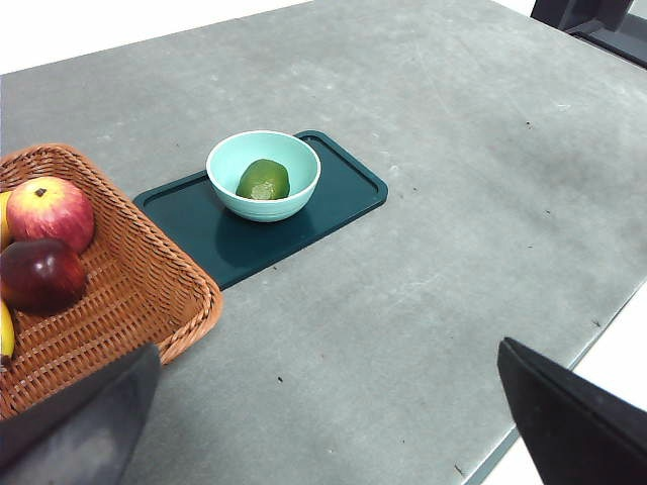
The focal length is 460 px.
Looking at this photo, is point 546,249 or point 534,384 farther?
point 546,249

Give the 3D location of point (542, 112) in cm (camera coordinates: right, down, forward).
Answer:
(33.4, -20.7, 73.0)

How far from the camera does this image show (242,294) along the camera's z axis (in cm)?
45.3

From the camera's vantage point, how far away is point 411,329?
17.37 inches

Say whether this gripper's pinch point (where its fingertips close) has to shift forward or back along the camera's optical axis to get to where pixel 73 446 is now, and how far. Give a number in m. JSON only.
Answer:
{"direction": "back", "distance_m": 0.036}

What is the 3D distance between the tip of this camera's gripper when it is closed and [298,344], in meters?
0.305

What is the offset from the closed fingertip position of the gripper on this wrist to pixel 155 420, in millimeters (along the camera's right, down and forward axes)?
(-140, 111, 242)

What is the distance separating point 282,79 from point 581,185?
1.532 feet

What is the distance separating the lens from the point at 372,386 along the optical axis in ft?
1.311

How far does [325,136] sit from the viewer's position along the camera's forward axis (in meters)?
0.631

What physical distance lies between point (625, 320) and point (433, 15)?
0.734 metres

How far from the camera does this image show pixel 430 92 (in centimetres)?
74.3

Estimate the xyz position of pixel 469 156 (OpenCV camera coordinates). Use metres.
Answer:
(0.192, -0.121, 0.637)

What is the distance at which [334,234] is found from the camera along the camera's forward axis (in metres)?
0.517

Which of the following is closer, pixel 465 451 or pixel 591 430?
pixel 591 430

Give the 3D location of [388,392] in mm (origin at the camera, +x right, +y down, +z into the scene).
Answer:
(50, 129, 397)

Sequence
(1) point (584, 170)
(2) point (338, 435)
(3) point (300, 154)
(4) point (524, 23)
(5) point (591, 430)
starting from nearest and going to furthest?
(5) point (591, 430) < (2) point (338, 435) < (3) point (300, 154) < (1) point (584, 170) < (4) point (524, 23)

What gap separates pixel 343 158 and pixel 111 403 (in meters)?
0.530

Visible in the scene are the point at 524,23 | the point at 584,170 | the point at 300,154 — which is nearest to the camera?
the point at 300,154

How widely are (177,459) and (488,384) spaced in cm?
26.6

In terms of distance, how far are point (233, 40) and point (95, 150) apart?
351 millimetres

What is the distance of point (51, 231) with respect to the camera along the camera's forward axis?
404 millimetres

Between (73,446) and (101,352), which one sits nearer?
(73,446)

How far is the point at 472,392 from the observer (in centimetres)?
40.4

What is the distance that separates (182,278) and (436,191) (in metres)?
0.335

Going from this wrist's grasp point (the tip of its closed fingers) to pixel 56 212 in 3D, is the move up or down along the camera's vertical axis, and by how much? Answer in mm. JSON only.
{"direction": "up", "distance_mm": 57}

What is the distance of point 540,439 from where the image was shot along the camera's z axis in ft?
0.334
